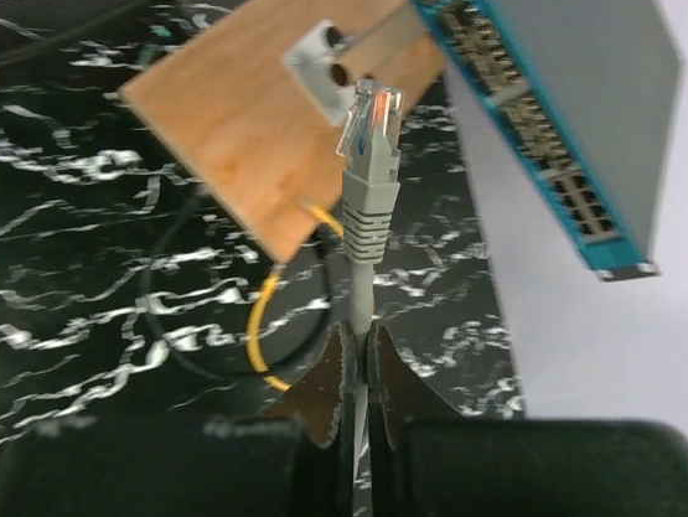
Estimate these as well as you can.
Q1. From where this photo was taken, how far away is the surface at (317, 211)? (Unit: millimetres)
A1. Looks like 549 mm.

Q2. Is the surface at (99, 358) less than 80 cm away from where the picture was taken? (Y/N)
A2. Y

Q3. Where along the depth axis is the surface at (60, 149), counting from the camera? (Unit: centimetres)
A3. I'd say 41.4 cm.

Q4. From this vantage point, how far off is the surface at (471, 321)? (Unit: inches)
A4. Roughly 28.5 in.

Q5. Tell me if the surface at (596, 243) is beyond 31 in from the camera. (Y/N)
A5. N

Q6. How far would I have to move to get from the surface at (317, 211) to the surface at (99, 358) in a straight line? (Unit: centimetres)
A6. Around 26.1 cm.

